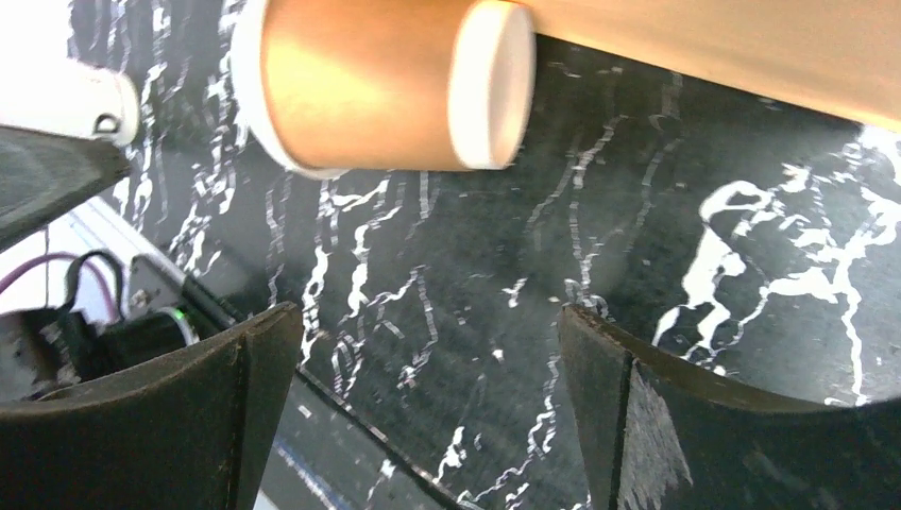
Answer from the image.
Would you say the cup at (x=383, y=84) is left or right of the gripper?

left

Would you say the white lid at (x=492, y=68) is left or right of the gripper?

right

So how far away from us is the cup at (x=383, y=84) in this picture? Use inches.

6.4in

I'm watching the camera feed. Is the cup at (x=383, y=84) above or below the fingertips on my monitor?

above

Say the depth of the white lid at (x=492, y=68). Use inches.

6.0in

